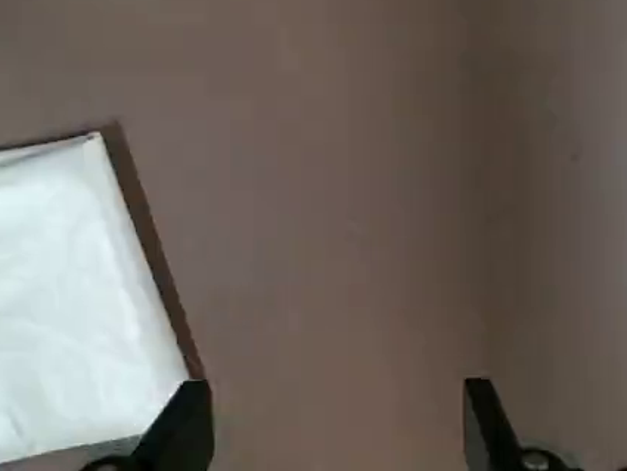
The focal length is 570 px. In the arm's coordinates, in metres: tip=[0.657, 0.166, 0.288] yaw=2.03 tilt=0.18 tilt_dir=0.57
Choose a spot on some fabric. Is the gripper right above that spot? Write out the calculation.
Fabric: at (39, 346)
Going straight down, the gripper lands at: (355, 155)
Gap right in the picture ≈ -0.262 m
Gap up in the picture ≈ -0.157 m
Picture right, in the arm's axes = (cos(yaw), sin(yaw)) = (cos(2.03), sin(2.03)) = (-0.443, 0.896)
Picture up, in the arm's axes = (-sin(yaw), cos(yaw)) = (-0.896, -0.443)
Move = gap right · picture right + gap up · picture up = -0.262 · (-0.443, 0.896) + (-0.157) · (-0.896, -0.443) = (0.257, -0.165) m
New position = tip + move = (0.657, 0.166) + (0.257, -0.165) = (0.914, 0.001) m
Distance to move = √(0.257² + (-0.165)²) = 0.305 m
Lined up (within 0.02 m)? 0.305 ≥ 0.02, so no
